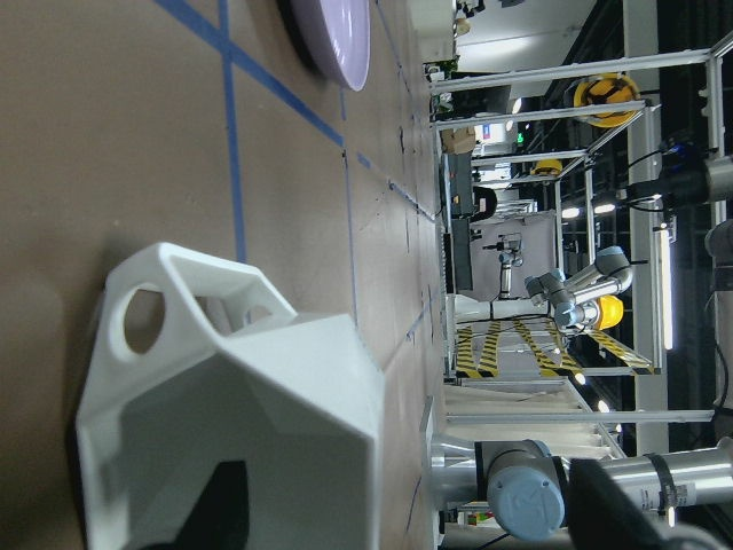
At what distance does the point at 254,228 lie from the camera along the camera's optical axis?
25.7 centimetres

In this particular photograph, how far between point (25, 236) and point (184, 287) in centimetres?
3.7

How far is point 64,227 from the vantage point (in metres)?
0.133

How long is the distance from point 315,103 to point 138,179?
9.23 inches

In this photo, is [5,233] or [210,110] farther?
[210,110]

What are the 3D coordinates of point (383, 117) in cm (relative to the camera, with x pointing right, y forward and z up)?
(1.6, 72.9, 21.6)

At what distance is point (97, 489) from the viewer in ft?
0.439

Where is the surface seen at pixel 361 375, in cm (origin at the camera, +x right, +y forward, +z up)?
(-0.3, 16.5, -3.2)

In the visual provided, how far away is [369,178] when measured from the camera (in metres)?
0.594

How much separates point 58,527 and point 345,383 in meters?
0.077

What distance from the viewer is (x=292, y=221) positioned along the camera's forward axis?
1.032 feet

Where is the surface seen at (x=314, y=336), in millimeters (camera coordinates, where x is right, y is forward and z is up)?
(-18, 168, -20)

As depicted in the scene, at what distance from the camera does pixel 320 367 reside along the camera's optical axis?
146mm

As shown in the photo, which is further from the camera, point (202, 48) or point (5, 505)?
point (202, 48)

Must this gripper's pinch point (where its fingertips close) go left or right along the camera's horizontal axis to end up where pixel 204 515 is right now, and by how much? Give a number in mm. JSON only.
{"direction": "left", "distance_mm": 49}

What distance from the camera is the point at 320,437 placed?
4.92 inches

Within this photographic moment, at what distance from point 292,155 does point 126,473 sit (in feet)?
0.729

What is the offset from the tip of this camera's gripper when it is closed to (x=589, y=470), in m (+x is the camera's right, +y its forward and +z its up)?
(0.044, -0.024, 0.008)

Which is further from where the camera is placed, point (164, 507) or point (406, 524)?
point (406, 524)

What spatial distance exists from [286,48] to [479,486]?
912mm

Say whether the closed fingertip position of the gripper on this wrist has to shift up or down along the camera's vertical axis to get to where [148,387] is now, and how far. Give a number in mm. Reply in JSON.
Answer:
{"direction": "up", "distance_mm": 31}

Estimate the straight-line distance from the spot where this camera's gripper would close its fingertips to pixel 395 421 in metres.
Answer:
0.549

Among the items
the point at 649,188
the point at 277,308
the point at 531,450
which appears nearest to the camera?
the point at 277,308

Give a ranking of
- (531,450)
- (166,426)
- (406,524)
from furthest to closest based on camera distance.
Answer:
(531,450)
(406,524)
(166,426)

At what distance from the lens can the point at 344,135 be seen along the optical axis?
0.472 m

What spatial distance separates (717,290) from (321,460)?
3.630ft

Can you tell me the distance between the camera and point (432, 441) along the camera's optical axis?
3.551 feet
